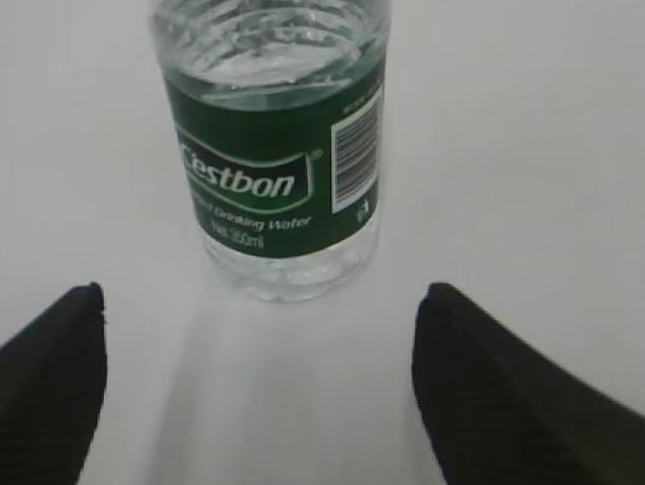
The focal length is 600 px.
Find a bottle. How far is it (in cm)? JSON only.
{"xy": [271, 115], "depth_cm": 12.9}
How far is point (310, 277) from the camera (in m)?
0.170
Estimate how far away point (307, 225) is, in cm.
15.2
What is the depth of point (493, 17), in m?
0.291
